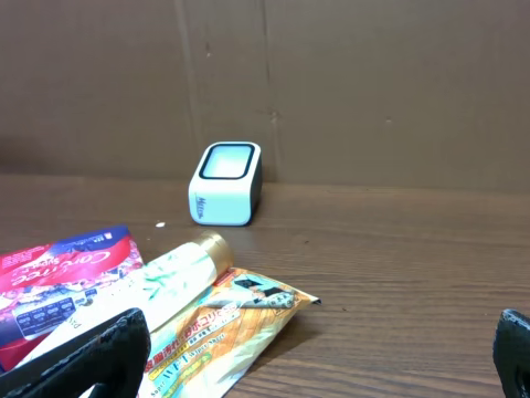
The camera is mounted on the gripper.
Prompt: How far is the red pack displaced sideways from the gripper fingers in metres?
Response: 0.246 meters to the left

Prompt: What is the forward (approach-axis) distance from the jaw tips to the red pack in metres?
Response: 0.183 meters

